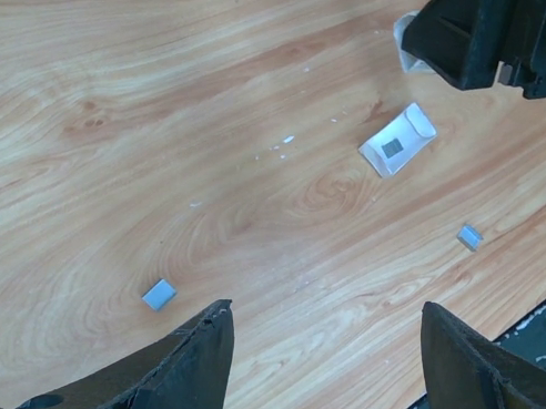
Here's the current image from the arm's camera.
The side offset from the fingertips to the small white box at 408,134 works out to 59 mm to the right.
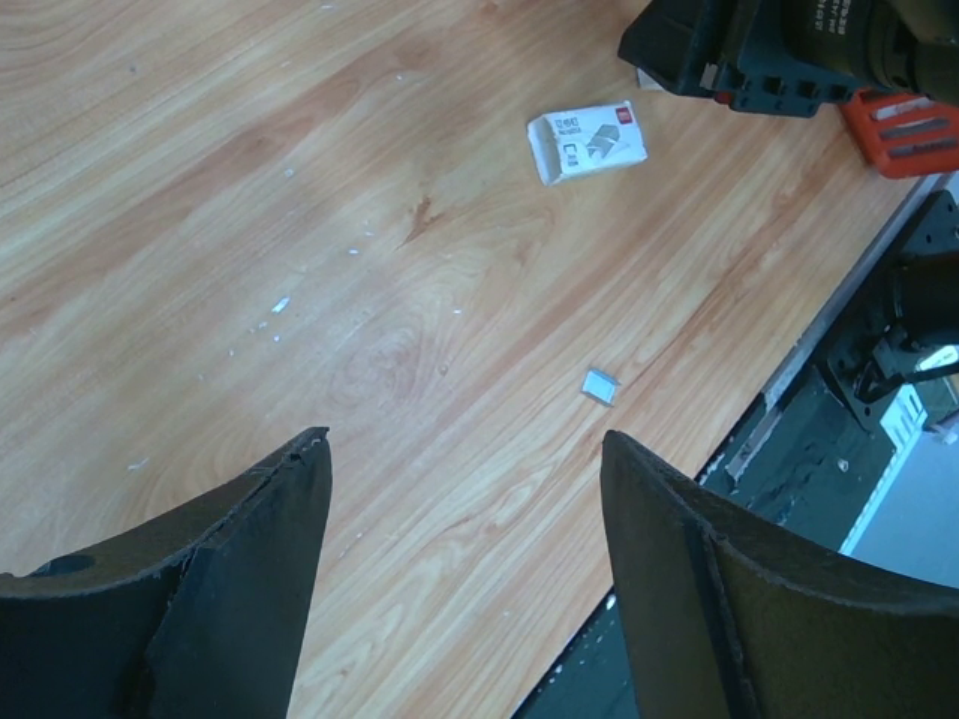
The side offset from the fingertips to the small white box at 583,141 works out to 55 mm to the right.
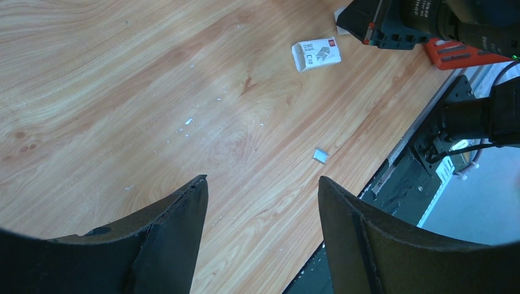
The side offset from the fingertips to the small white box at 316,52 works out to 60 mm to the right.
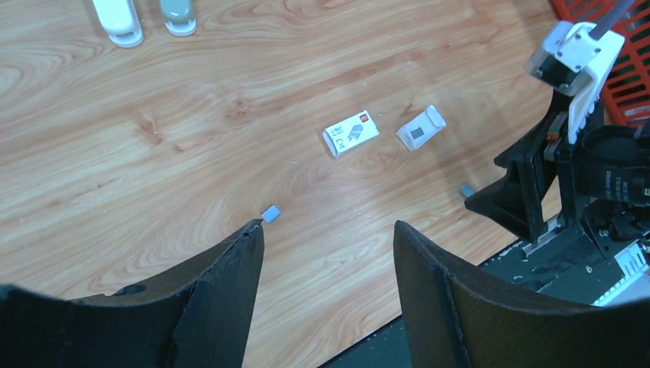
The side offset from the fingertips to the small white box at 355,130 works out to 27 mm to the right.
